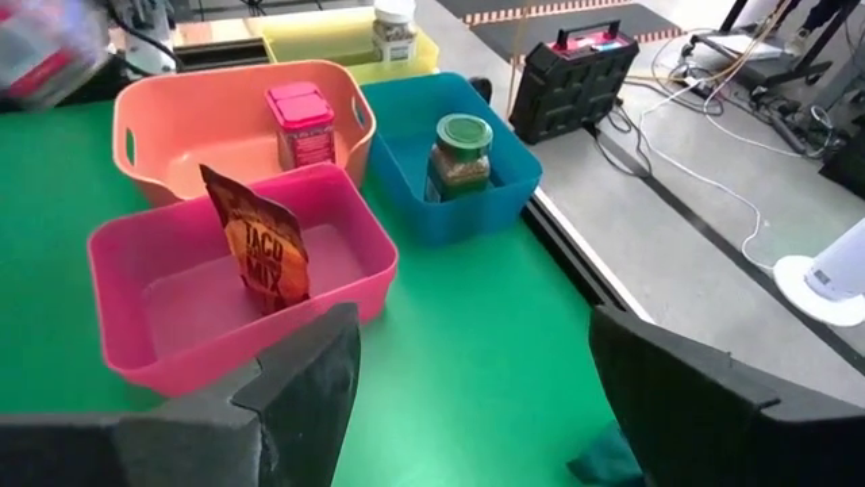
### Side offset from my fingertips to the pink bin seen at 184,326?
203 mm left.

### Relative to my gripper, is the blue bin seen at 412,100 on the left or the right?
Left.

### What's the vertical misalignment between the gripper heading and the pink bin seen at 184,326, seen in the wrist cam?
118 mm down.

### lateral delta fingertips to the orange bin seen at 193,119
256 mm left.

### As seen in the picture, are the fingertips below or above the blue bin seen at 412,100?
Below.

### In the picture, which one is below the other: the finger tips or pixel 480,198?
The finger tips.

